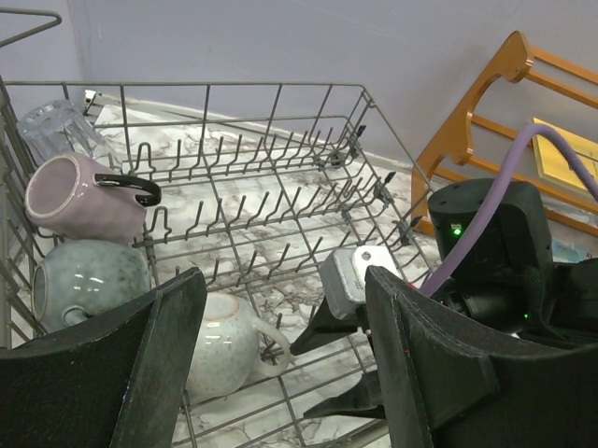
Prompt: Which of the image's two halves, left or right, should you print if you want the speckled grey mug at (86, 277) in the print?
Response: left

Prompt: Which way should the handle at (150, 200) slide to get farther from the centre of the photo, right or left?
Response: left

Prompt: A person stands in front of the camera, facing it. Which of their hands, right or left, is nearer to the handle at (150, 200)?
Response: right

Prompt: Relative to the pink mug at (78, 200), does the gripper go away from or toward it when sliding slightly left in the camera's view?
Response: toward

